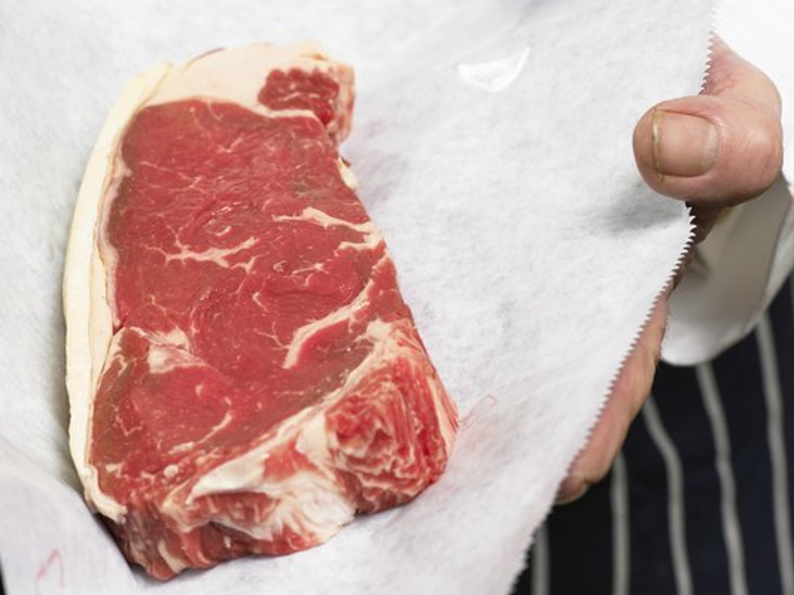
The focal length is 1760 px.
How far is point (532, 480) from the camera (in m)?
0.438
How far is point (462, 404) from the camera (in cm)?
49.5
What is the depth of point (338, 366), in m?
0.476
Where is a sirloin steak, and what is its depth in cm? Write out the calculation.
Pixel: (239, 318)
Opposite edges: (216, 54), (261, 551)
Size in pixels = √((261 - 216)² + (551 - 54)²) = 499 px
Actual size ≈ 14.0 cm
Distance from the camera = focal length · actual size / size in pixels = 1760 · 14.0 / 499 = 49.4 cm
